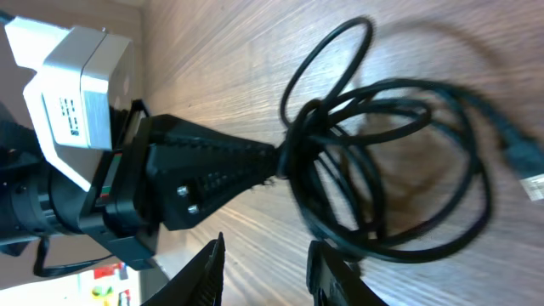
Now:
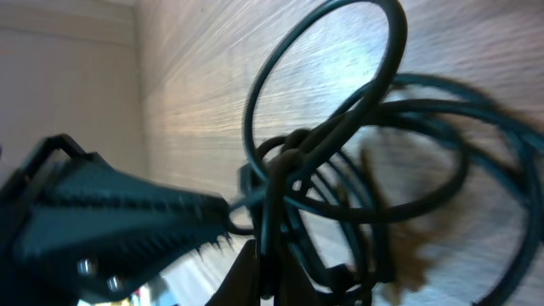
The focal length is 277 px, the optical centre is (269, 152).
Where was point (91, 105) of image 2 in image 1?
hidden
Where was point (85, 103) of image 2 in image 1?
hidden
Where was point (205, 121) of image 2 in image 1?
[221, 110]
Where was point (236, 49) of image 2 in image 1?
[258, 42]
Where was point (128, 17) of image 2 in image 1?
[136, 17]
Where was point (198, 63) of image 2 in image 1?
[216, 56]
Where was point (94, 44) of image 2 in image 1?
hidden
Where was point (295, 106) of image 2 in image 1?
[315, 87]
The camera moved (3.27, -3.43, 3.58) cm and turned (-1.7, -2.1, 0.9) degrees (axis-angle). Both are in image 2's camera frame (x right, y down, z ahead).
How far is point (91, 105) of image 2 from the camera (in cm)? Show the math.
Match in image 1: hidden, so can't triangulate
Depth ≈ 76.6 cm
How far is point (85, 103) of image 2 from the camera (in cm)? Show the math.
Match in image 1: hidden, so can't triangulate
Depth ≈ 75.8 cm
